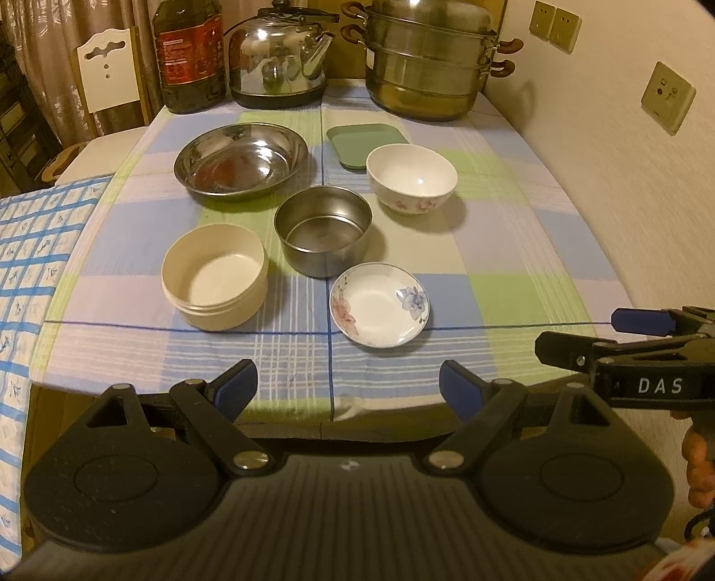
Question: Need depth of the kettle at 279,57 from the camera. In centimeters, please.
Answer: 55.9 cm

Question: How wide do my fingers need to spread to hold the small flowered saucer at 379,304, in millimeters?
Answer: 106 mm

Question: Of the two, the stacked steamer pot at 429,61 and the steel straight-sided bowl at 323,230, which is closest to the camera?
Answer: the steel straight-sided bowl

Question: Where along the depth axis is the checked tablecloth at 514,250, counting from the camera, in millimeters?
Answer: 434 mm

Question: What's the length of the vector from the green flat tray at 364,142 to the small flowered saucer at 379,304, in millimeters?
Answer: 344 mm

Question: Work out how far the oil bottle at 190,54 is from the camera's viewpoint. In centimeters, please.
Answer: 51.2 cm

